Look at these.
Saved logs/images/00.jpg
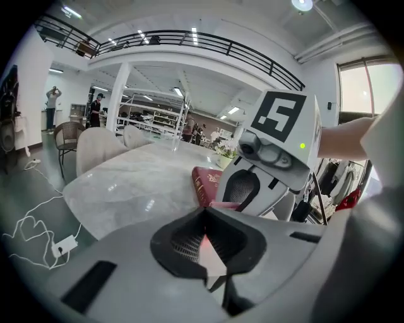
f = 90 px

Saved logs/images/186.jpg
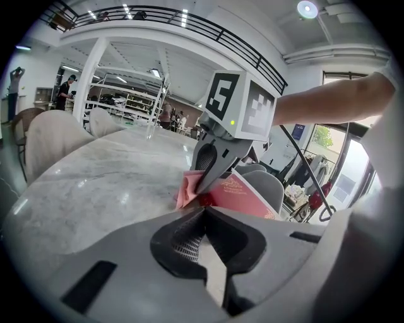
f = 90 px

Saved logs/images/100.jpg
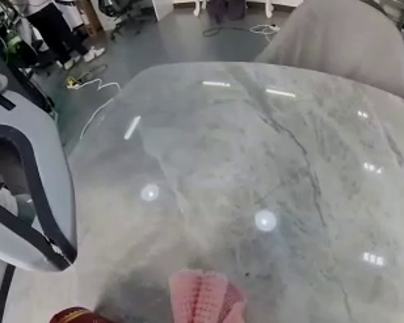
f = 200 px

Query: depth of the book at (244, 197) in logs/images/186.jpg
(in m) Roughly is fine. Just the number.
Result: 0.2
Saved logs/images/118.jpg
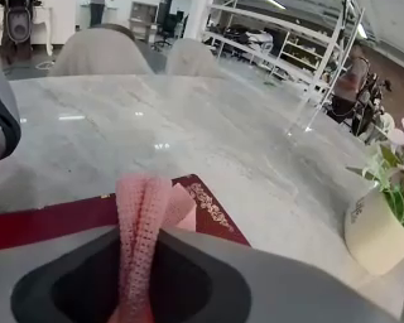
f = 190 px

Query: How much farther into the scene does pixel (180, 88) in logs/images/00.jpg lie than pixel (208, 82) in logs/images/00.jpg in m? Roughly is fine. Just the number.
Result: 0.7
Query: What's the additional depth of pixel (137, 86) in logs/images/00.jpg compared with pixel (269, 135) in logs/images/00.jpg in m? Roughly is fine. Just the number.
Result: 3.5
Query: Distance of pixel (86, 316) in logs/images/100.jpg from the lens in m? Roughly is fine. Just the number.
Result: 0.1
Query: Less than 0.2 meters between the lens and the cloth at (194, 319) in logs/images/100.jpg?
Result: yes
